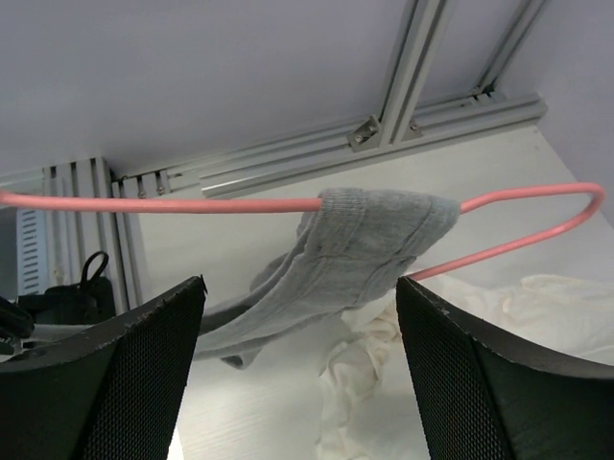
Q1. Splitting the photo down the middle, which half would be wrong to throw away if the part of the white fabric seen at [561, 313] is needed, right or left?
A1. right

Q2. To push the white fabric seen at [561, 313] off the farther of the photo's left and right edges, which side of it do I poke, right or left?
A2. right

